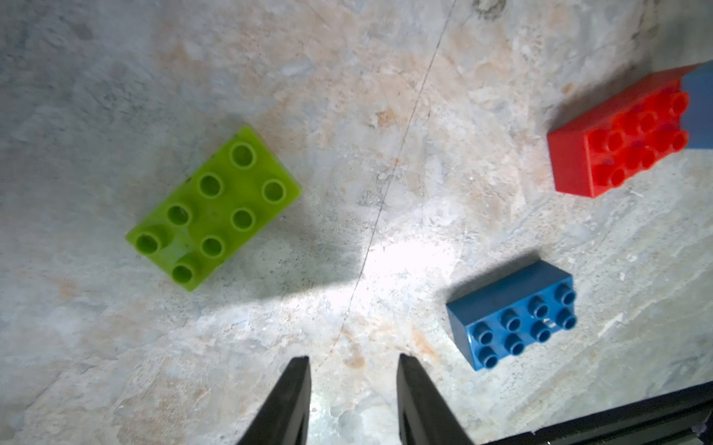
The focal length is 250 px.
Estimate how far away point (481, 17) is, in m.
0.105
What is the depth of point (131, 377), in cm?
12.2
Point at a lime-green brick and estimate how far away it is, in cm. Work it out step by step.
Position in the image: (241, 187)
Edge pixels: (157, 265), (274, 158)
Apparent size = sqrt((274 - 157)**2 + (265 - 158)**2) = 159 px
True size ~ 6.2 cm
Depth = focal length * true size / apparent size = 250 * 6.2 / 159 = 9.7 cm
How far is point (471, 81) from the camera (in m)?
0.112
